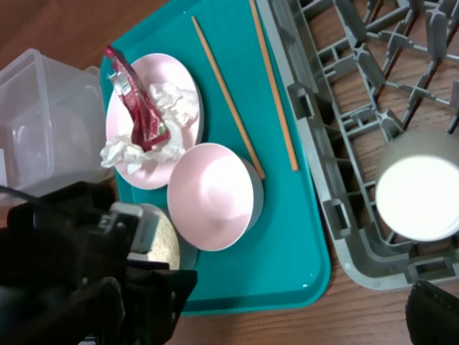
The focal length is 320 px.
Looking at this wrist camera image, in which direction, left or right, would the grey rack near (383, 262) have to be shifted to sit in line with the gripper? Left.
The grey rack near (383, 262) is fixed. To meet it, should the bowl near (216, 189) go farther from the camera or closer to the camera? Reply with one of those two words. Closer.
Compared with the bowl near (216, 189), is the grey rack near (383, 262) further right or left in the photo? Right.
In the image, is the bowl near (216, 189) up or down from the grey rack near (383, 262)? Up.
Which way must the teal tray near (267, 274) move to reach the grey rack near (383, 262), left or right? Right.
